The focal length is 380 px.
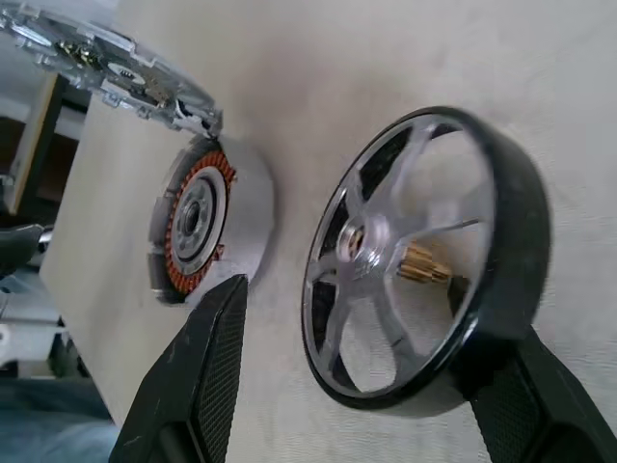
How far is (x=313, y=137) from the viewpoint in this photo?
0.19 metres

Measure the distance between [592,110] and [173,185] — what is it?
20.9 cm

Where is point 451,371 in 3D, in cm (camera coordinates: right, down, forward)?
(2.6, 2.6, 6.8)

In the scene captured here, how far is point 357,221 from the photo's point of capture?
116 millimetres

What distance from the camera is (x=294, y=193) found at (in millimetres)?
187

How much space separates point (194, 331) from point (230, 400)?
0.02 metres

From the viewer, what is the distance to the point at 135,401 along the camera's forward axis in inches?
2.57

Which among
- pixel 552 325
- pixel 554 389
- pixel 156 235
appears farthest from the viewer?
pixel 156 235

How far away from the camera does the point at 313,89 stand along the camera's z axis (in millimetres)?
193

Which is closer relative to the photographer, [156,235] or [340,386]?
[340,386]

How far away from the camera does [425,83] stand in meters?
0.14

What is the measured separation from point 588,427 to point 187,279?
6.92 inches

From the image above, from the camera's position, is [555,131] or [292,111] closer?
[555,131]

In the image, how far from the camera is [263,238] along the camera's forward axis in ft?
0.60

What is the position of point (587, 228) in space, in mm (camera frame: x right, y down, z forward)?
(72, 0, 97)

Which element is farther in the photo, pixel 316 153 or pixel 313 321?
pixel 316 153

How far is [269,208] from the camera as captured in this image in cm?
18.6

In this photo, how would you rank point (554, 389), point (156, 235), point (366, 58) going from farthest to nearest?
point (156, 235)
point (366, 58)
point (554, 389)

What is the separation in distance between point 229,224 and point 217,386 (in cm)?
10.3

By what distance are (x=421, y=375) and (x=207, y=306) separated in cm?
4.7

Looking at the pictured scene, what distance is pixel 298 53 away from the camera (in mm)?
210

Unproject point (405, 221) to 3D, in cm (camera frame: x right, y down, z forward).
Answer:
(2.7, -0.2, 10.4)

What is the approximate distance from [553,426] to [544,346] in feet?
0.05
